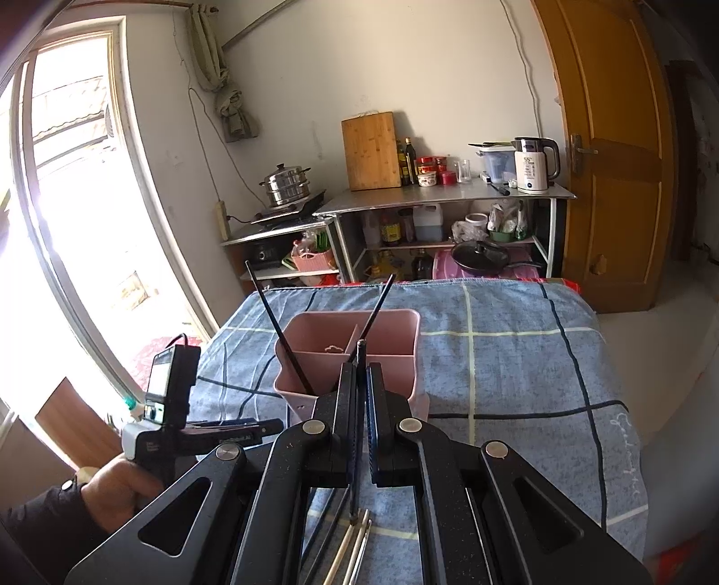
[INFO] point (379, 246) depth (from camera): 1584 mm
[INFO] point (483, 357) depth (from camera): 369 mm
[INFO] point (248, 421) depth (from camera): 307 mm
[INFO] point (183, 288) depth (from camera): 1340 mm
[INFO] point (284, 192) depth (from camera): 1367 mm
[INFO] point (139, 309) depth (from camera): 2964 mm
